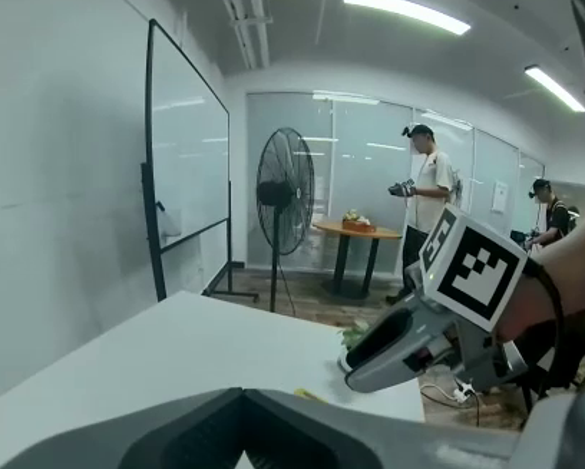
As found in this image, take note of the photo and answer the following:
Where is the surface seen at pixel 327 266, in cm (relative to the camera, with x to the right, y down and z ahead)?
(47.0, 40.7, 290.1)

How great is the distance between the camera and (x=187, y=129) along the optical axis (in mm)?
898

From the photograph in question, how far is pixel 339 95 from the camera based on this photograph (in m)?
2.55

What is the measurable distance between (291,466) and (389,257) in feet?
10.39

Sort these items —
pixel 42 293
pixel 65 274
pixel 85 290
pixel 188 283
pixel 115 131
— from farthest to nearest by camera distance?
pixel 188 283
pixel 115 131
pixel 85 290
pixel 65 274
pixel 42 293

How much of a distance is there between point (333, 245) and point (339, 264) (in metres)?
0.50

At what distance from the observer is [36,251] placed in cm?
36.7

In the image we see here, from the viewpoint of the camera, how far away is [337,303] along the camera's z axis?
84.05 inches

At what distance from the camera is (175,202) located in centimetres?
80.3

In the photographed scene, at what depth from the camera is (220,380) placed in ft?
0.85

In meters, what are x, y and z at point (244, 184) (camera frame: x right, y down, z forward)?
(-0.573, -0.634, 2.665)

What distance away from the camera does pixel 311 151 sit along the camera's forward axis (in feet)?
8.71

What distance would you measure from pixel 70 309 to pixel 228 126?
1.65 meters

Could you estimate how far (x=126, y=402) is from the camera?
0.587ft

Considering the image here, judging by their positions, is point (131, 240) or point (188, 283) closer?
point (131, 240)

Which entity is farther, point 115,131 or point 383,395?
point 115,131

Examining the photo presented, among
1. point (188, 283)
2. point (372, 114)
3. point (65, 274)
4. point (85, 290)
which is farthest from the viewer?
point (372, 114)

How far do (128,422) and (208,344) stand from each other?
0.34 m

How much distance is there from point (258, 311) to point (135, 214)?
0.87m

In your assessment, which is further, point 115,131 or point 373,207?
point 373,207

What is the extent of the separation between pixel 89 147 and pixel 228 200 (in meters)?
1.16

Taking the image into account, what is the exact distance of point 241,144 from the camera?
8.419 ft

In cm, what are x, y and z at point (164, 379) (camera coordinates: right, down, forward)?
(-18.7, 21.6, 23.8)
